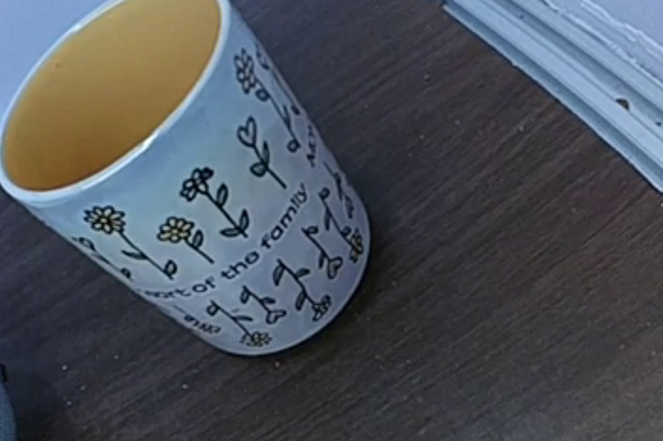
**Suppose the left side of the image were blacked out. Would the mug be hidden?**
yes

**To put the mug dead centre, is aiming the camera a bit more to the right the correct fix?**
no

